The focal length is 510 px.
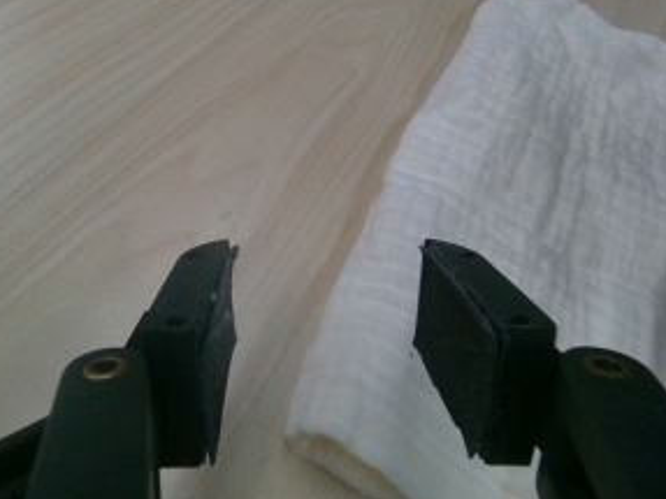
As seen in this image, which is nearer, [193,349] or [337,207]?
[193,349]

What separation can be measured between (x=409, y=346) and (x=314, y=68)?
0.14 meters

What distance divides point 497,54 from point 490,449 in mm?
202

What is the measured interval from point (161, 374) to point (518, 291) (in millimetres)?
58

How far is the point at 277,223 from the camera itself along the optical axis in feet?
0.58

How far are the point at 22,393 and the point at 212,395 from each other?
85 millimetres

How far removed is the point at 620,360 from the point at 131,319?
0.410ft

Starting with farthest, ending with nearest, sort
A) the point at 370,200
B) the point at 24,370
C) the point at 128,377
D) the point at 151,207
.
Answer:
the point at 370,200
the point at 151,207
the point at 24,370
the point at 128,377

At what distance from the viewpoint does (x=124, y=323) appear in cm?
14.6

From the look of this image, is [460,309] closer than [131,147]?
Yes

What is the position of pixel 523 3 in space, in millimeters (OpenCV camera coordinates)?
(97, -126, 269)

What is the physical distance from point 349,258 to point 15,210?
0.11m

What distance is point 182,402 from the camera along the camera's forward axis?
0.07 meters

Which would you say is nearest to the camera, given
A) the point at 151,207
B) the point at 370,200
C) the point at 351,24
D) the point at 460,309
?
the point at 460,309

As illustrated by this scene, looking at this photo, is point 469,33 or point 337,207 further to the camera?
point 469,33

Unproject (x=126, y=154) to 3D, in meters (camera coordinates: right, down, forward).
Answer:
(-0.075, -0.035, 0.177)

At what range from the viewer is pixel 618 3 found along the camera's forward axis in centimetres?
31.5

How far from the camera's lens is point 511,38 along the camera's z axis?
24.6cm

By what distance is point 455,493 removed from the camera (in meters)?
0.15

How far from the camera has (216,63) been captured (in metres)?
0.21

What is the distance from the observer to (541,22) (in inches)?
10.48

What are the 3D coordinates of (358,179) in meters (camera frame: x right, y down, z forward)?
(0.009, -0.027, 0.197)

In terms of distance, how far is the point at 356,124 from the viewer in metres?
0.21
